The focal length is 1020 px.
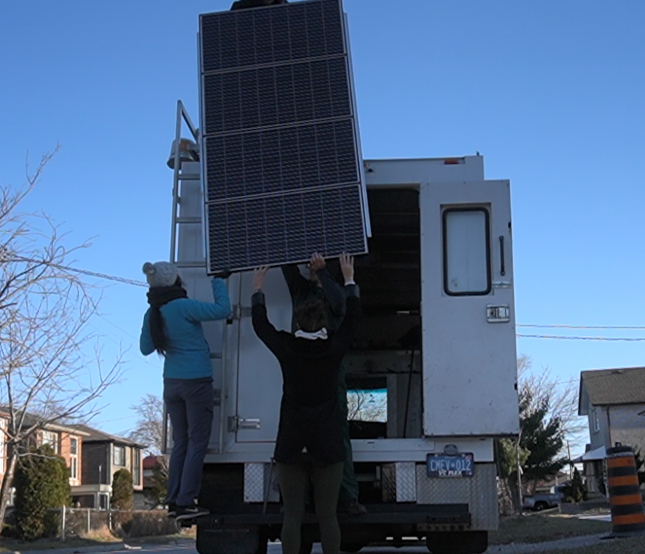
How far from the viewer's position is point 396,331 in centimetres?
1210

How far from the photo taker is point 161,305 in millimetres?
7442

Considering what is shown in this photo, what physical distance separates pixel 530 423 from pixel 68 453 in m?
29.7

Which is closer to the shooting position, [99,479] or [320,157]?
[320,157]

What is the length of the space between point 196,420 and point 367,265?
3.79m

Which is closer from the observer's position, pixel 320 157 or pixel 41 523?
pixel 320 157

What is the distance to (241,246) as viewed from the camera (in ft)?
24.2

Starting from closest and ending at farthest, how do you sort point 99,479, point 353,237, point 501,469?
point 353,237 → point 501,469 → point 99,479

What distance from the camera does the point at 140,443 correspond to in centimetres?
7448

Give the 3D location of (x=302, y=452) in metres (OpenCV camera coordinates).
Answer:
(-0.12, 1.11, 6.41)

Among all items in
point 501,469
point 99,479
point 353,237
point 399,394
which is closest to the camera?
point 353,237

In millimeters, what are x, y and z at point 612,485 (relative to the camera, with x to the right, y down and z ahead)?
(3404, 2447, 11917)

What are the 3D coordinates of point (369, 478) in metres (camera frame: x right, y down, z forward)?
(0.35, 1.52, 7.64)

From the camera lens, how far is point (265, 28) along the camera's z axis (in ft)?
26.7

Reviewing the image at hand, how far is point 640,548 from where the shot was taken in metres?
8.97

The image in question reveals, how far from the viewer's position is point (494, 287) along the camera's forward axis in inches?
293

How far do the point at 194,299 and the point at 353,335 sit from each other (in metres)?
1.52

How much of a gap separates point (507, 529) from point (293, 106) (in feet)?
39.5

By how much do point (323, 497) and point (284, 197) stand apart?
226cm

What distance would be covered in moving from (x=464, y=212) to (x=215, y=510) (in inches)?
113

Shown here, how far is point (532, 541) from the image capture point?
13634 millimetres

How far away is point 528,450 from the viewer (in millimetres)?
41327

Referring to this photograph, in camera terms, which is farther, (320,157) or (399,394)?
(399,394)
